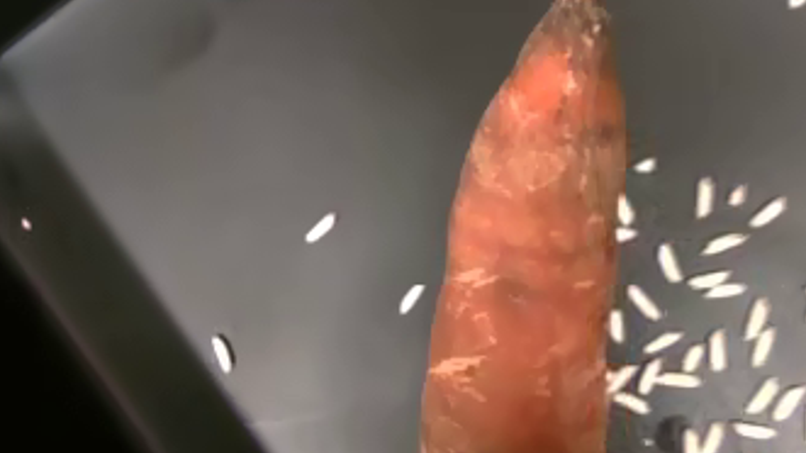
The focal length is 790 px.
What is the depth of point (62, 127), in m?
0.142
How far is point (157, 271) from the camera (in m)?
0.143
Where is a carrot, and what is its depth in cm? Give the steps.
Pixel: (517, 356)
Edge pixels: (435, 325), (603, 337)
Apparent size = √((603 − 435)² + (337 − 325)²) = 168 px
True size ≈ 1.8 cm
Depth = focal length × true size ÷ apparent size = 790 × 1.8 ÷ 168 = 8.5 cm
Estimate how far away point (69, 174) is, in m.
0.143
